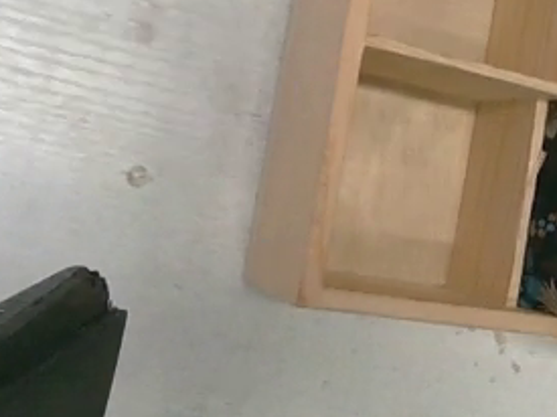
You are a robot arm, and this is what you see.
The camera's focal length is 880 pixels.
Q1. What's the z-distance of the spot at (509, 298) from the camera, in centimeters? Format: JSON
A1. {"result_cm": 28.5}

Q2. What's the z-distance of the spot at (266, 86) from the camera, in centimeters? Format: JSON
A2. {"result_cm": 29.9}

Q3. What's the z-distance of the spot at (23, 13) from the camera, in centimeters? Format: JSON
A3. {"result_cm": 27.3}

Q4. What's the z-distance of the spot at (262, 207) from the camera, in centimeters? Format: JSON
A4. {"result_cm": 29.5}

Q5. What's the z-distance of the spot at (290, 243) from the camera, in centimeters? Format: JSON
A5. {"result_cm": 26.5}

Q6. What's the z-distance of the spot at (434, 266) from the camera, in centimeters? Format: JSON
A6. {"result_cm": 32.3}

